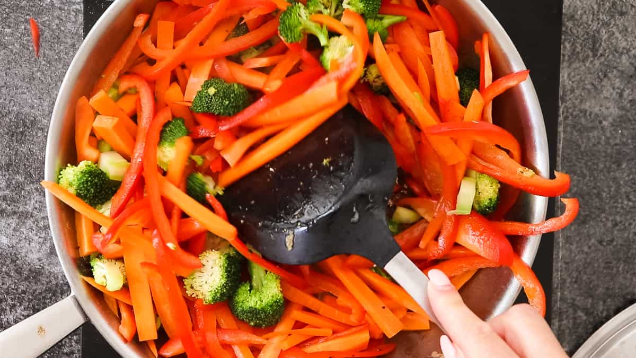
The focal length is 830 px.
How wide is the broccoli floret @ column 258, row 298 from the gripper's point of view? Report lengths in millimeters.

30 millimeters

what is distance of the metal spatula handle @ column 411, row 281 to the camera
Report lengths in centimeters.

44.5 centimeters

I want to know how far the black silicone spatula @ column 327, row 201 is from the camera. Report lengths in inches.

17.9 inches

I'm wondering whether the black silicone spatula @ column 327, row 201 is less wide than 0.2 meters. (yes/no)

Yes

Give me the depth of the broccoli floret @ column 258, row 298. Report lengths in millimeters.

477 millimeters

